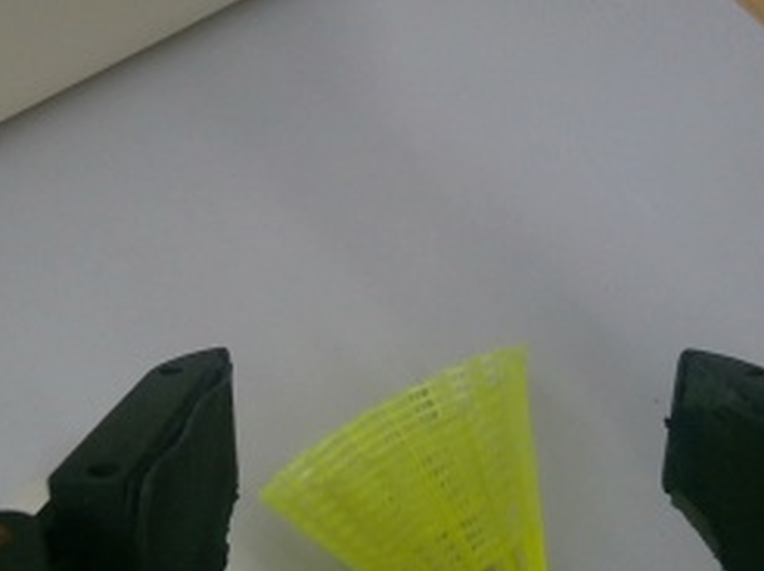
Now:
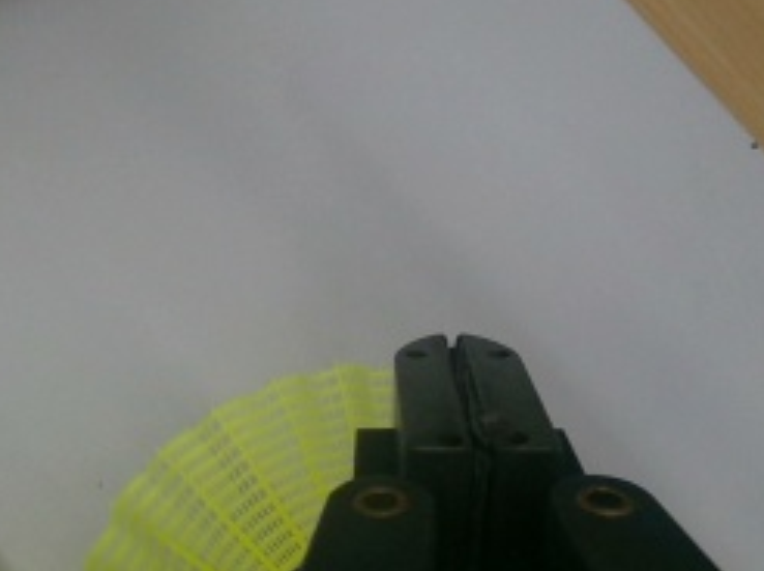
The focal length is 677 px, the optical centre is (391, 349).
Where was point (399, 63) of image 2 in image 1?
[544, 96]
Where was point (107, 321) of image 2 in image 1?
[289, 333]
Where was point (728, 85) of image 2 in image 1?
out of view
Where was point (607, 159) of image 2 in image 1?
[752, 178]
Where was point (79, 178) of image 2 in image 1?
[263, 207]
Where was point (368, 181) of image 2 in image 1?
[520, 204]
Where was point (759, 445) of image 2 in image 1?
out of view
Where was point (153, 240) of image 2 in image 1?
[328, 260]
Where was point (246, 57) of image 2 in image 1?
[406, 96]
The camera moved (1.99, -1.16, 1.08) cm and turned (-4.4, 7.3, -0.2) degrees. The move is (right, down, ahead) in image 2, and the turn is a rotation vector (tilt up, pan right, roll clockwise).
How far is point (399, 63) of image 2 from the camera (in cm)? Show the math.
Match in image 1: (544, 96)
Lens distortion: small
Without the rotation = (544, 96) rotated by (4.4, -7.3, 0.2) degrees = (460, 41)
Disparity in x = 460 - 399 = 61 px
Pixels from centre = 460 - 391 = 69 px
Depth = (focal length · move right - pixels from centre · move ahead) / disparity = (677 · 1.99 - 69 · 1.08) / 61 = (1347.23 - 74.52) / 61 = 1272.71 / 61 = 20.9 cm
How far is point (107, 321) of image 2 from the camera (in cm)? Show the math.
Match in image 1: (289, 333)
Lens distortion: small
Without the rotation = (289, 333) rotated by (4.4, -7.3, 0.2) degrees = (198, 279)
Disparity in x = 198 - 107 = 91 px
Pixels from centre = 198 - 391 = -193 px
Depth = (focal length · move right - pixels from centre · move ahead) / disparity = (677 · 1.99 - (-193) · 1.08) / 91 = (1347.23 - (-208.44)) / 91 = 1555.67 / 91 = 17.1 cm
